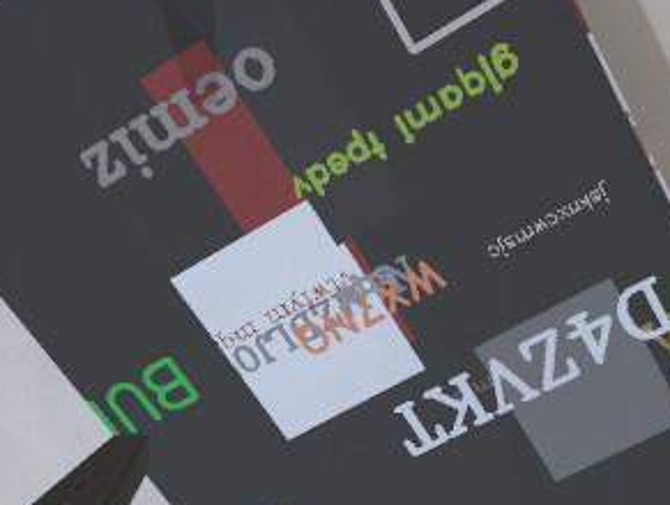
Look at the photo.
Taking depth into account, what's the distance between the book @ (353, 247) and the spot at (602, 44), in millimeters?
Answer:
74 mm
does the spot at (602, 44) exceed 100 mm in distance from the camera
Answer:
yes
Measure how far the spot at (572, 356) and the spot at (514, 116) are from each other. Give it in millimeters.
Answer:
55 mm
